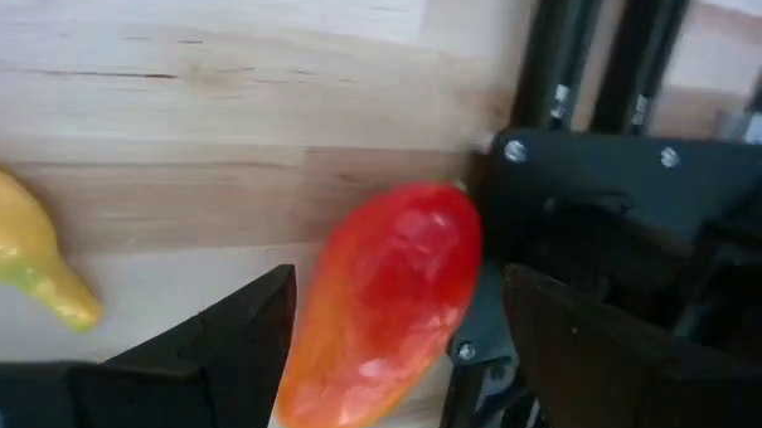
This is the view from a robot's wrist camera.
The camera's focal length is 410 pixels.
The lateral shift required before the jaws line up with the yellow banana is 12.3 cm to the left.
Looking down the gripper's axis, the fingertips are behind the yellow banana by 1.9 cm.
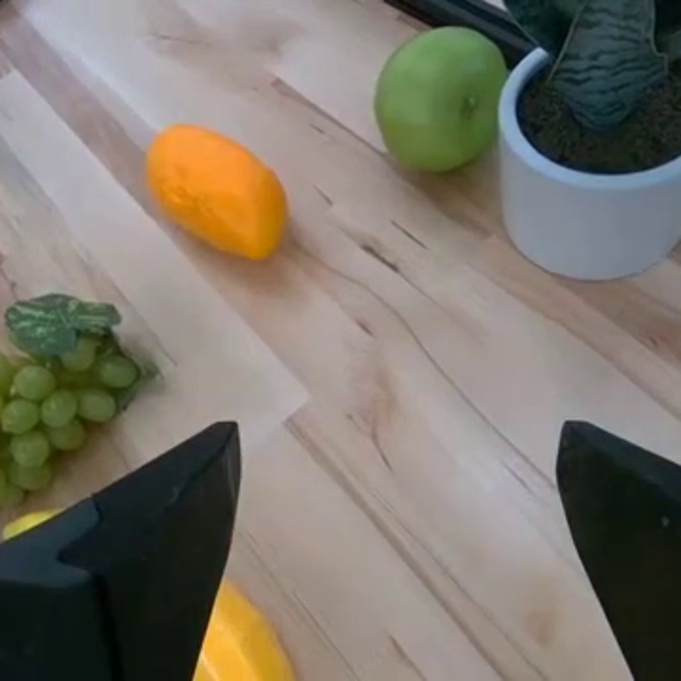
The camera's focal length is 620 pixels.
The lateral shift required before the jaws line up with the orange-yellow fruit at column 214, row 188 is 8.1 cm to the left.
Looking down the gripper's axis, the fingertips are behind the orange-yellow fruit at column 214, row 188 by 24.1 cm.
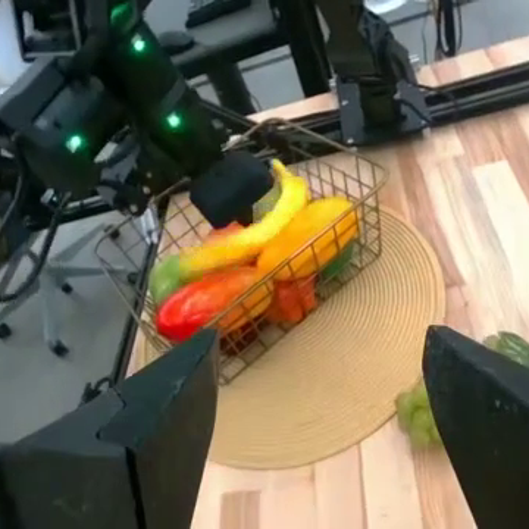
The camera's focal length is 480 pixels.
The lateral shift required before the jaws line up with the basket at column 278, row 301 is 1.2 cm to the left.
Looking down the gripper's axis, the fingertips are behind the yellow banana at column 225, row 252 by 38.5 cm.
